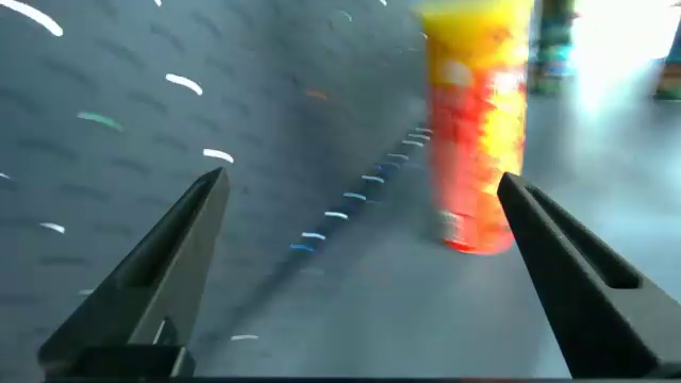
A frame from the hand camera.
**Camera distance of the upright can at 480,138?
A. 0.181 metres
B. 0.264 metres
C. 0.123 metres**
B

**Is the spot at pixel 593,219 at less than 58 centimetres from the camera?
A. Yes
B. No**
A

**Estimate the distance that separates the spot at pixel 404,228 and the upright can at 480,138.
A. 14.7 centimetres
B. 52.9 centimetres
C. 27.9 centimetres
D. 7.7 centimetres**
A

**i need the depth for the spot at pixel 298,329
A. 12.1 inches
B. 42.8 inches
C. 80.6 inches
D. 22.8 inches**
A

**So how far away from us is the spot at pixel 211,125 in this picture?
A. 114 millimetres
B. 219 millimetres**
B

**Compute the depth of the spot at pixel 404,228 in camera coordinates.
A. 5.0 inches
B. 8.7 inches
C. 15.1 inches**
C

